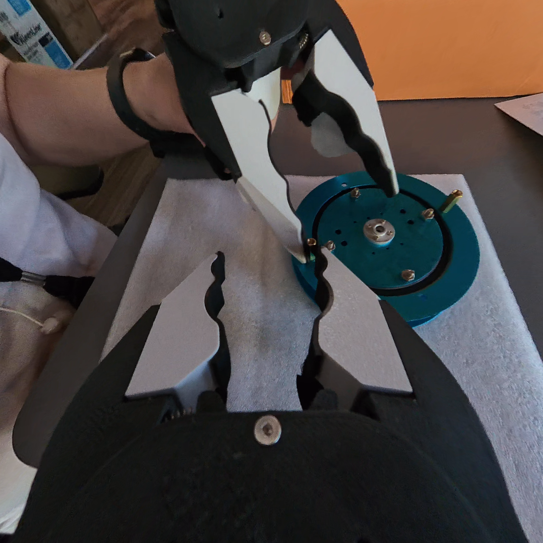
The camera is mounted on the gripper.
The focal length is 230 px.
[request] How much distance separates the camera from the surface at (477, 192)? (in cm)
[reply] 19.9cm
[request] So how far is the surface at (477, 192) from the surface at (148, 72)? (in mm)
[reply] 288mm
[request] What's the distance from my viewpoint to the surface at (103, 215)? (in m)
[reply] 1.187m
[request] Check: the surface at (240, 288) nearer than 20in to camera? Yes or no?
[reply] yes
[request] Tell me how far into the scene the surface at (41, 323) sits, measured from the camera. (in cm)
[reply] 17.5cm
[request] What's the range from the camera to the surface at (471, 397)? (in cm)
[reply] 13.2cm
